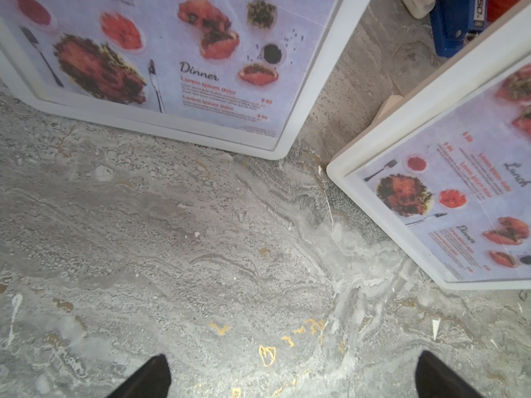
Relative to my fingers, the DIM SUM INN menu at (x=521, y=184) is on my right.
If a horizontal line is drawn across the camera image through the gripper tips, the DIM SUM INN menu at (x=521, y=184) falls above it.
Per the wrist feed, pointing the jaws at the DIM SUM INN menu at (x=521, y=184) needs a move up.
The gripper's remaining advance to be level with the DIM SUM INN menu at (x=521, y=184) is 7.5 cm.
